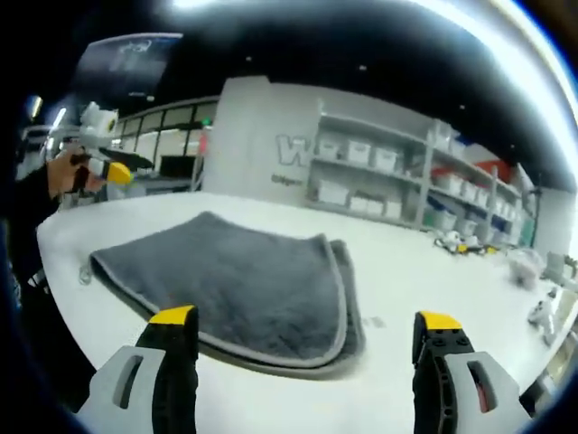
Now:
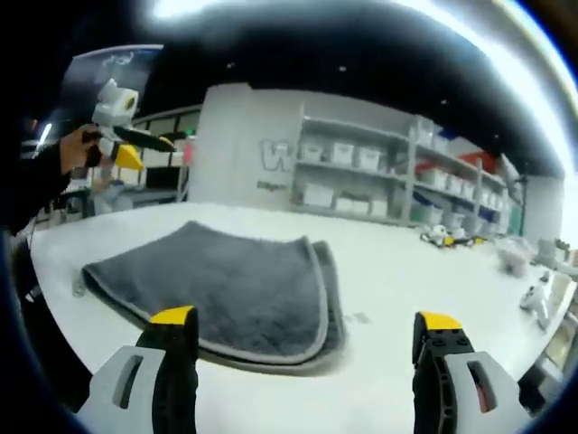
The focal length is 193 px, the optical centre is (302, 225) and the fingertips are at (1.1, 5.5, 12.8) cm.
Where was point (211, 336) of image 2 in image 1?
[225, 336]
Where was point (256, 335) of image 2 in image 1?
[273, 337]
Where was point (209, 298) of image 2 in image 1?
[221, 295]
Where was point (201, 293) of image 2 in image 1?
[213, 288]
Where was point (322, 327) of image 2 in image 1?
[340, 330]
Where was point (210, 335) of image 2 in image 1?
[224, 335]
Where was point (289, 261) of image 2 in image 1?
[304, 260]
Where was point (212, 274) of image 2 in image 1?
[225, 268]
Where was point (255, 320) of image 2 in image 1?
[270, 320]
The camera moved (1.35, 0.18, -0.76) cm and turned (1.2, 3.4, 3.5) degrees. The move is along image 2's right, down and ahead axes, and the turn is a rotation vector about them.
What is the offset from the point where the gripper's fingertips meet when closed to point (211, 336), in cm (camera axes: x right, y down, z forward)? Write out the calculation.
Same point in image 1: (225, 336)
Lens distortion: too large to triangulate
Estimated depth ≈ 13.7 cm
Right of the camera ≈ -8.1 cm
Down from the camera ≈ 9.9 cm
From the fingertips = (right, down, depth) − fingertips = (-8.1, 9.9, 13.7) − (1.1, 5.5, 12.8) = (-9.2, 4.4, 0.9) cm
Between the fingers? no
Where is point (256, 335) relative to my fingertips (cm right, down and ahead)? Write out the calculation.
Same point in image 1: (273, 337)
Lens distortion: too large to triangulate
Estimated depth ≈ 14.8 cm
Right of the camera ≈ -4.0 cm
Down from the camera ≈ 9.8 cm
From the fingertips = (right, down, depth) − fingertips = (-4.0, 9.8, 14.8) − (1.1, 5.5, 12.8) = (-5.1, 4.3, 2.0) cm
Between the fingers? no
